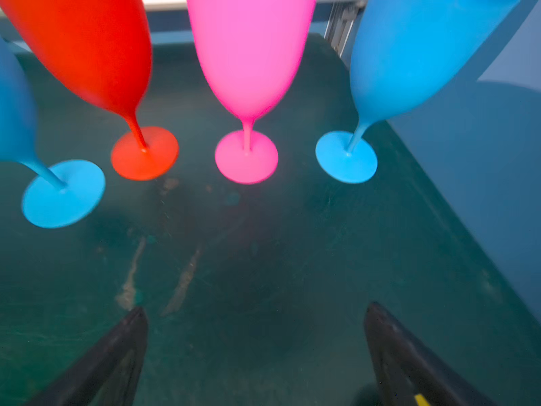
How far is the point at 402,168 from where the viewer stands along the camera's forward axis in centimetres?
29.0

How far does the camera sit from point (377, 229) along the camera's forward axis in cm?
24.6

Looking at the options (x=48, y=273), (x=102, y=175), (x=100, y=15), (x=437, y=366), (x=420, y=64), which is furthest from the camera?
(x=102, y=175)

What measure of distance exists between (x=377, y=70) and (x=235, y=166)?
0.156 metres

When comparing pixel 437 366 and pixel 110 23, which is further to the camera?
pixel 110 23

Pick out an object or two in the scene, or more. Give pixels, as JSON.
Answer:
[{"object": "red glass", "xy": [93, 52]}, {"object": "pink glass", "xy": [248, 52]}]

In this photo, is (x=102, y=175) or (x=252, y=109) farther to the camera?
(x=102, y=175)

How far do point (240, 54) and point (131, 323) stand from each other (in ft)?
0.454

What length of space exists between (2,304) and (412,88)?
35.2 centimetres

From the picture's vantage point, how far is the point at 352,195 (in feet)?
0.860

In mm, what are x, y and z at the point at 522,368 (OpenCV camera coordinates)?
(195, 120, 206)

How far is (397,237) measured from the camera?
24.5 centimetres

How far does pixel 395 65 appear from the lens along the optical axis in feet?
0.541

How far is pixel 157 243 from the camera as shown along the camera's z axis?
0.207 meters

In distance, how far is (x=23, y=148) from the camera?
5.97 inches

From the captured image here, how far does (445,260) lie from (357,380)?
0.456 ft

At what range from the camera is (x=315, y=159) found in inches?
10.98

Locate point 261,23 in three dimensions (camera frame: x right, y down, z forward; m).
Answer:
(-0.005, -0.092, 0.118)
